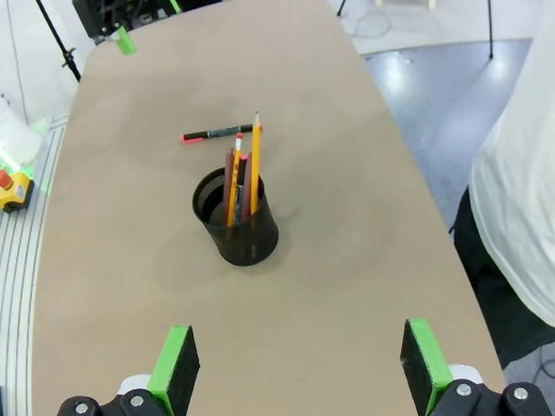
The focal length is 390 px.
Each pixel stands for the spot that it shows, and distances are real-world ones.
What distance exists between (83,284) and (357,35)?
2.293 m

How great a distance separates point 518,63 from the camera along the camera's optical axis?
198.5cm

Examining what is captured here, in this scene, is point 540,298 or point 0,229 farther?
point 0,229

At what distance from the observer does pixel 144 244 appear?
0.529 metres

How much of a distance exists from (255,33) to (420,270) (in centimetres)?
59.8

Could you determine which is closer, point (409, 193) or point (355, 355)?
point (355, 355)

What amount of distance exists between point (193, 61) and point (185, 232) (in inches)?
16.04

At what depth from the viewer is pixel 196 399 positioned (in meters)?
0.402

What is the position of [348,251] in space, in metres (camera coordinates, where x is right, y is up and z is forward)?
(0.087, -0.054, 0.474)

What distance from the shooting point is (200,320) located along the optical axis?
1.493 feet

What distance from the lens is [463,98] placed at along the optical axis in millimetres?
1871

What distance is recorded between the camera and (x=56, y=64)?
134.7 cm

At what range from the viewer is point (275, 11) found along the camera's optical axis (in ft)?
2.696

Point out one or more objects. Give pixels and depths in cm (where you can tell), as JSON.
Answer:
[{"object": "reddish-brown pen", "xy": [229, 174], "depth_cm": 43.3}, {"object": "pen holder", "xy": [233, 222]}, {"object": "yellow pencil", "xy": [256, 164], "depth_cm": 42.5}]

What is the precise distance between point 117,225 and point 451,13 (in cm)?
272.9

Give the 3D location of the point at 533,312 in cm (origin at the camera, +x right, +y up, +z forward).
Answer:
(39.9, -16.2, 50.2)

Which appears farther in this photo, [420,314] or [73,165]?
[73,165]

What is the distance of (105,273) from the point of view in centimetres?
51.3
